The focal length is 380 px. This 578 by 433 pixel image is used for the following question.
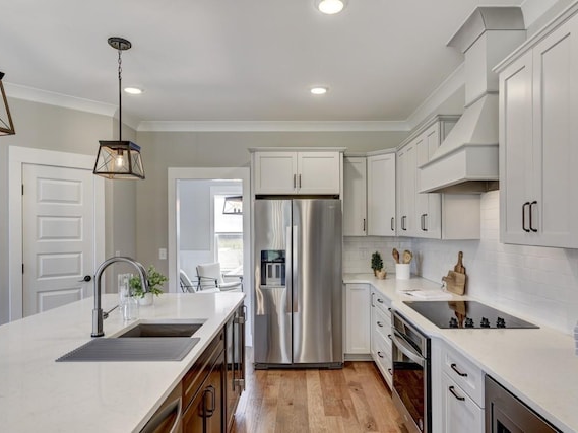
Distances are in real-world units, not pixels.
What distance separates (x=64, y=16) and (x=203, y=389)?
2.20m

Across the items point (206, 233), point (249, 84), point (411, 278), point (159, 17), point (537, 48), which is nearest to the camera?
point (537, 48)

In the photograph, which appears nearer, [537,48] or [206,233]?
[537,48]

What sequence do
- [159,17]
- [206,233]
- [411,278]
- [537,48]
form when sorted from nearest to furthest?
[537,48], [159,17], [411,278], [206,233]

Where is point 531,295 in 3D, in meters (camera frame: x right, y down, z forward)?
(1.40, 0.46, 2.13)

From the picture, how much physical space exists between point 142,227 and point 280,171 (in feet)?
5.89

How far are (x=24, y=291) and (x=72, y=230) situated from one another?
0.65m

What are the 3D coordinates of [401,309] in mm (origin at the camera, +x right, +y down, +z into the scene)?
(761, 630, 2520)

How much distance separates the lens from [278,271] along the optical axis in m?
3.78

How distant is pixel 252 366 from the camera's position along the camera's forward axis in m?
3.84

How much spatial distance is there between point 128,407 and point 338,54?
2424mm

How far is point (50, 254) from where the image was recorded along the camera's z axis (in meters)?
3.57

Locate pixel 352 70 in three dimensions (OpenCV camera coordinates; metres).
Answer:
(0.50, -1.13, 2.91)

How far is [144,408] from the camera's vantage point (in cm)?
111

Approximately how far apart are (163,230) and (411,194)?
9.19 ft

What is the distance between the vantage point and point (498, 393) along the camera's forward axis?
1.40 metres

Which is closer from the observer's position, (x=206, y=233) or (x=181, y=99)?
(x=181, y=99)

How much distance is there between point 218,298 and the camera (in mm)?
2771

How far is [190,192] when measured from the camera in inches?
273

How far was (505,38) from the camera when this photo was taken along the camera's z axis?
2149mm

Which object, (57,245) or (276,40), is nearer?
(276,40)

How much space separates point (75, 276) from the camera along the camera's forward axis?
3719 millimetres

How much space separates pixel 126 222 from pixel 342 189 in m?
2.40
